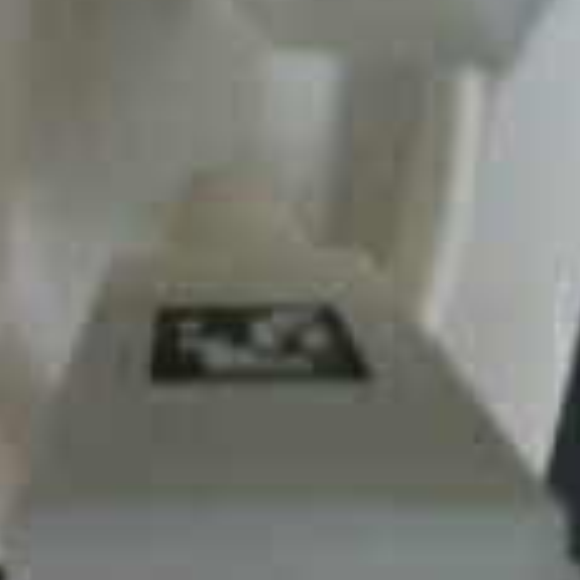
Q1. From where this photo was taken, how far away is the surface at (456, 224)? Reply in plain English.
A1. It's about 4.7 in away.

Q2. Work out which of the surface at (506, 158) and the surface at (567, 461) is closer to the camera. Reply in plain English.
A2. That's the surface at (506, 158).

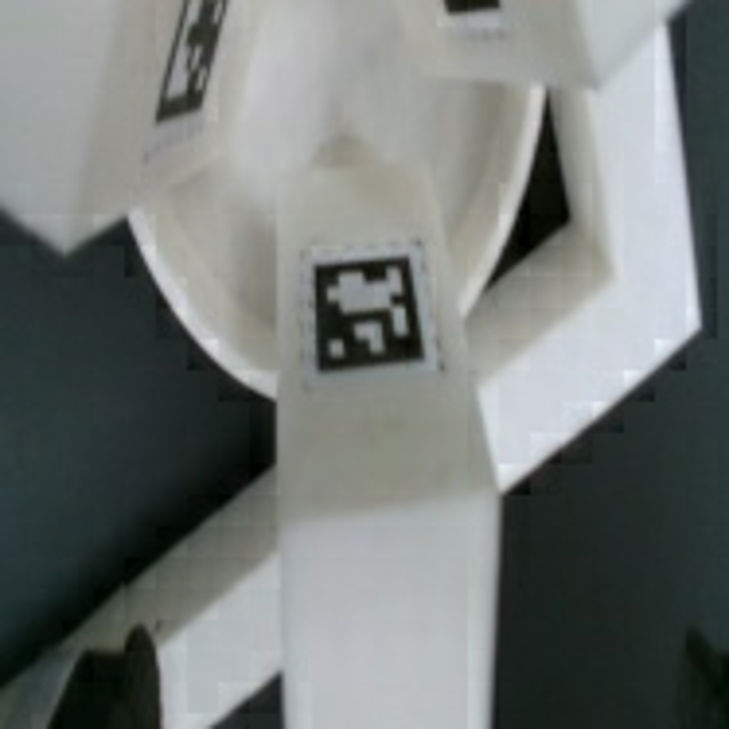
Q3. From where this photo was taken, how far away is the surface at (590, 48)? Reply in plain English.
A3. It's about 3.2 in away.

Q4. Work out which of the surface at (477, 454) and the surface at (150, 598) is closer to the camera. Reply in plain English.
A4. That's the surface at (477, 454).

